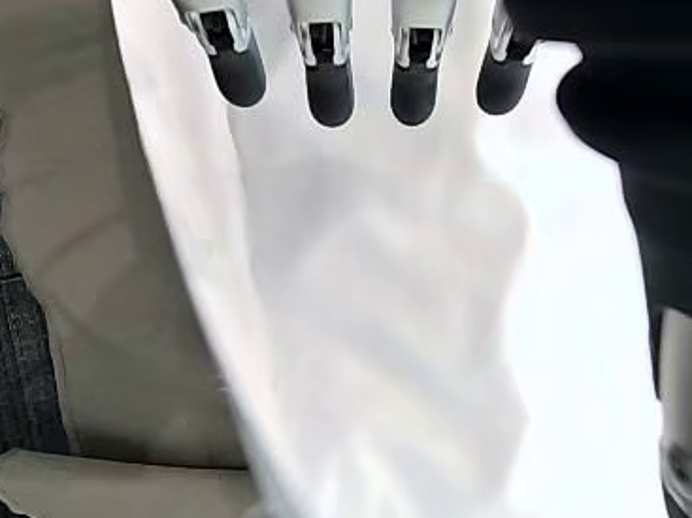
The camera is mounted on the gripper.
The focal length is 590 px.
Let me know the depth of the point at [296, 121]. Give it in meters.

0.249 m

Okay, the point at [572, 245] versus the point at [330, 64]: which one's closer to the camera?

the point at [330, 64]

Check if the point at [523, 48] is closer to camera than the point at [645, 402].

yes

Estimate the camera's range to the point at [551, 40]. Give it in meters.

0.062 m

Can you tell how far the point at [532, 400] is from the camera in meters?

0.261 m

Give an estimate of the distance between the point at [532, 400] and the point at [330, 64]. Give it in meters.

0.176 m

